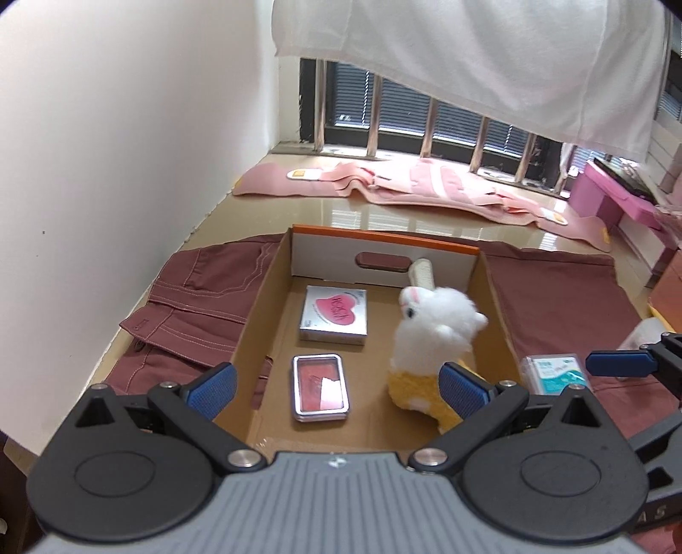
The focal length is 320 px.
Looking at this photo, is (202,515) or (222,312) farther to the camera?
(222,312)

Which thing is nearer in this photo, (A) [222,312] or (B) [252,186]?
(A) [222,312]

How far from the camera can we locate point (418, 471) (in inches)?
2.20

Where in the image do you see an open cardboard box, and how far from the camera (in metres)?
[383,239], 0.358 metres

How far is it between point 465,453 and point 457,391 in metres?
0.060

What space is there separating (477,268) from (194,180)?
43.6cm

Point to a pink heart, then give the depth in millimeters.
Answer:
[333,315], 333 millimeters

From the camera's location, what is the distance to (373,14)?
17.97 inches

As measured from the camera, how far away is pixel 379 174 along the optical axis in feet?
2.127

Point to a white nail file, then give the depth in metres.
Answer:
(421, 273), 0.350 metres

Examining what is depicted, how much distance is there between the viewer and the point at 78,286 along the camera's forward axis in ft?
0.821

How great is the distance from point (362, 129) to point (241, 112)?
0.344 metres

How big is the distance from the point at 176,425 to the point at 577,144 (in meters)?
0.869

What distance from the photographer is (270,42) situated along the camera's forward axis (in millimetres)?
590

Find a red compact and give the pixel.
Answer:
(319, 389)

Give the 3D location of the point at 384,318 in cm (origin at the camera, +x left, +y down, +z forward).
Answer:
(-4.9, 3.6, 35.7)

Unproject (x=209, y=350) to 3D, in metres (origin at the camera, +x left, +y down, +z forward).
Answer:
(0.134, 0.065, 0.304)

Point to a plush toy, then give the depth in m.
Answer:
(435, 331), 0.208 m

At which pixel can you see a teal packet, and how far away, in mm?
(553, 373), 278 mm

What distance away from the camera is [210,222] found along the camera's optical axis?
0.510 metres

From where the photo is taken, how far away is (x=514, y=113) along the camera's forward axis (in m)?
0.560

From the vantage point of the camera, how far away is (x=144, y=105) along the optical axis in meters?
0.290
